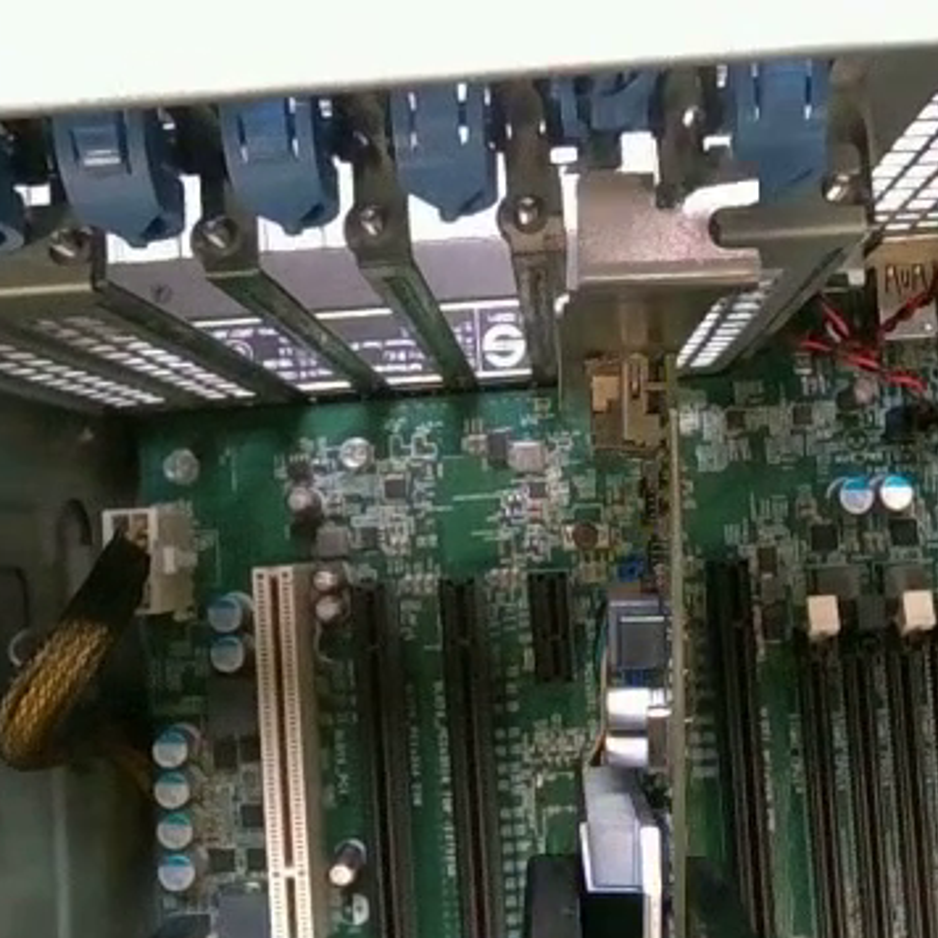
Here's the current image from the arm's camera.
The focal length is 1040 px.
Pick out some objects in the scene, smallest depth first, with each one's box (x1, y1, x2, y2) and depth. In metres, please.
- blue plastic clip: [730, 61, 830, 200]; 0.122 m
- blue plastic clip: [219, 97, 340, 234]; 0.124 m
- blue plastic clip: [53, 111, 184, 248]; 0.124 m
- blue plastic clip: [390, 84, 498, 221]; 0.125 m
- blue plastic clip: [551, 74, 659, 142]; 0.125 m
- black memory slot: [527, 572, 574, 685]; 0.239 m

